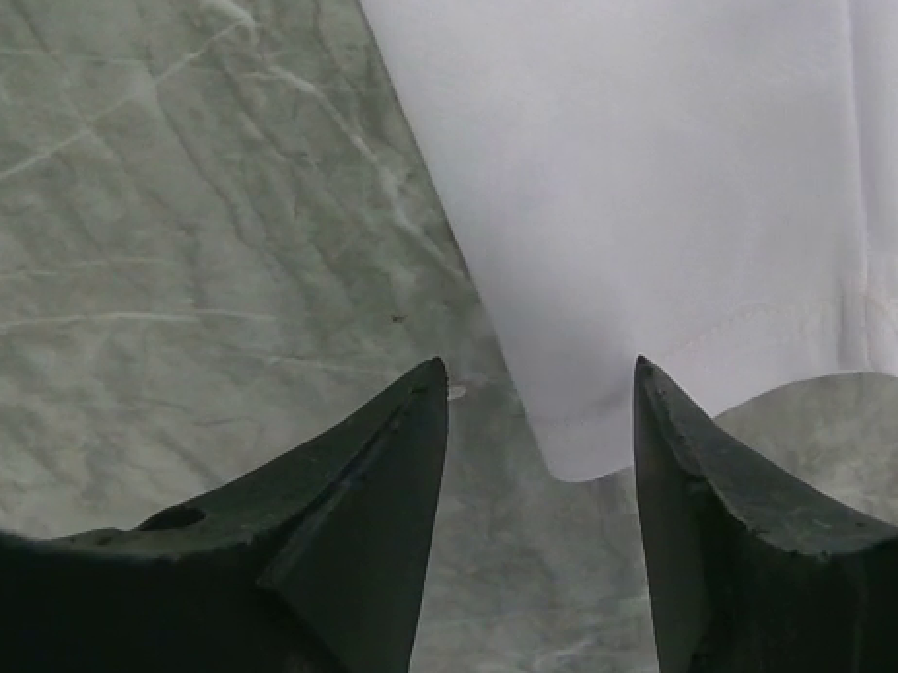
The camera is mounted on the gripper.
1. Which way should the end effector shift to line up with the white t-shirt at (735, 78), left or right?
right
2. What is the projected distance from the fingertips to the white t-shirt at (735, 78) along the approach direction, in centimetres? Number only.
4.7
